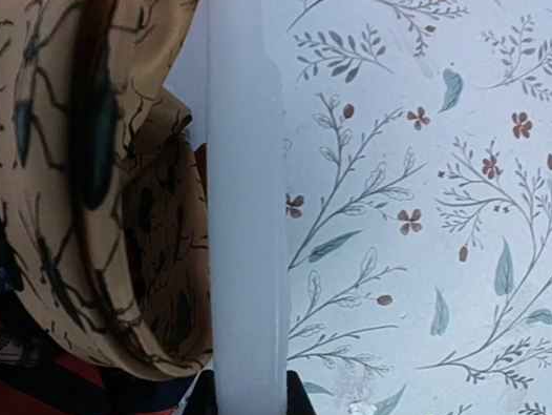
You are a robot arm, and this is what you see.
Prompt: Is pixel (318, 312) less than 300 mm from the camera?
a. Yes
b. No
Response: a. Yes

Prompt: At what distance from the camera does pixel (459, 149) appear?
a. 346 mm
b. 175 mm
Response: b. 175 mm

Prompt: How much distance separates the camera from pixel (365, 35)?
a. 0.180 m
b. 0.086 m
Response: a. 0.180 m

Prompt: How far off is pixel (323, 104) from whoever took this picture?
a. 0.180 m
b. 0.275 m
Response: a. 0.180 m

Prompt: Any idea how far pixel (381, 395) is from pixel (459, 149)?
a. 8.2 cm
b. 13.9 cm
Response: b. 13.9 cm

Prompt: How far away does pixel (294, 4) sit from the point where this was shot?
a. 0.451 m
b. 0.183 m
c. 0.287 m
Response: b. 0.183 m

